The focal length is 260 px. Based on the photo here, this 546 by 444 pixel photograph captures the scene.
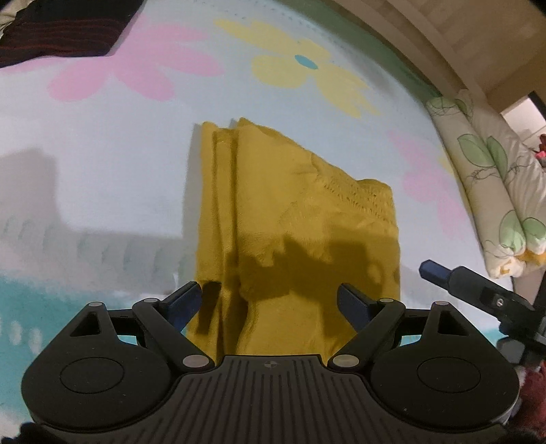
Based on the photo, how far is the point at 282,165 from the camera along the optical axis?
0.211m

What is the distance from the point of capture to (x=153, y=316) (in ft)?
0.279

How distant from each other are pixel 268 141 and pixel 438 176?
46.9 cm

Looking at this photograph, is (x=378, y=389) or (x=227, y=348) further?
(x=227, y=348)

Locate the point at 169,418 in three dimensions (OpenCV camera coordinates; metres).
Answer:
(-0.021, 0.039, 0.040)

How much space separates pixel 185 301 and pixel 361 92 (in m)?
0.496

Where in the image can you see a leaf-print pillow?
(491, 191)

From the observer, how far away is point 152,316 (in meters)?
0.085

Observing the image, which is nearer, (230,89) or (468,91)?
(230,89)

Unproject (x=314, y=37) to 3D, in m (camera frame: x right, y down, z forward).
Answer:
(0.096, -0.441, 0.450)

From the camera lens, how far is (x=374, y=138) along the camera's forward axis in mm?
374

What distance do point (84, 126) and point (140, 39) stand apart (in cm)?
16.1

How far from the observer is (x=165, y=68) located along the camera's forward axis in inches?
8.63

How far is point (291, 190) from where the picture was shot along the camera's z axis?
203 mm

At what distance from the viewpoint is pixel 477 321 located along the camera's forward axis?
1.263 feet

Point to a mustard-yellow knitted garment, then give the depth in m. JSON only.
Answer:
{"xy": [290, 222], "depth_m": 0.189}

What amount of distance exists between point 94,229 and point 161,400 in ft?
0.458

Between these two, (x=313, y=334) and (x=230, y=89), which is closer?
(x=313, y=334)

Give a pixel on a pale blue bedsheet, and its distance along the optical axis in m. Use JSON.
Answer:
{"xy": [102, 153], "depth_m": 0.160}

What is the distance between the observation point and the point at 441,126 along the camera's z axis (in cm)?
63.1
